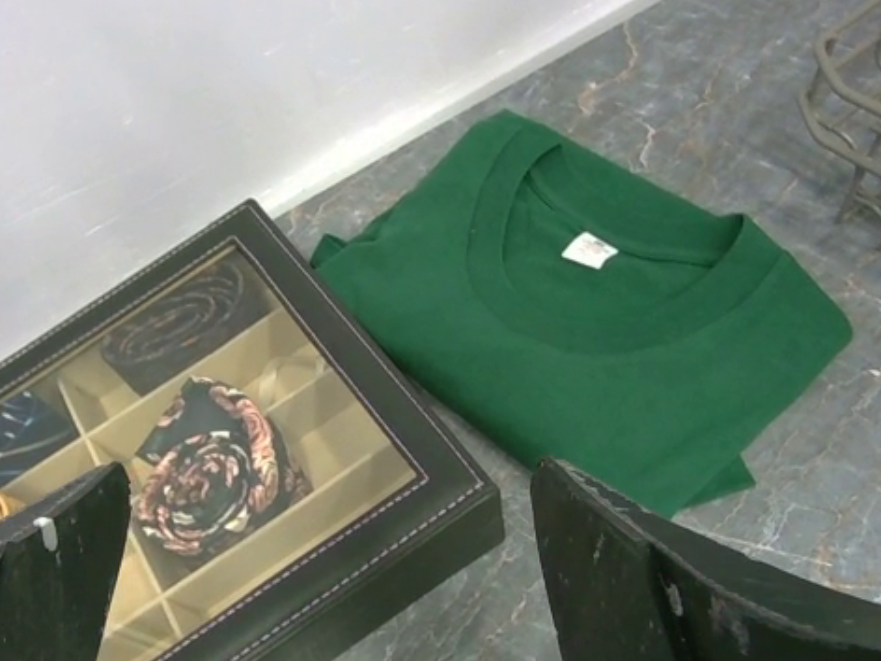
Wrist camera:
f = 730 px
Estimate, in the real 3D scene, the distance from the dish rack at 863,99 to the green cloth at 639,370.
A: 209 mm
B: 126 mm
A

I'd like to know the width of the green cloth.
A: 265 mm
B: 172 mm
A

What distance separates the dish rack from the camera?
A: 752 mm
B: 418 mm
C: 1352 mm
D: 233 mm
B

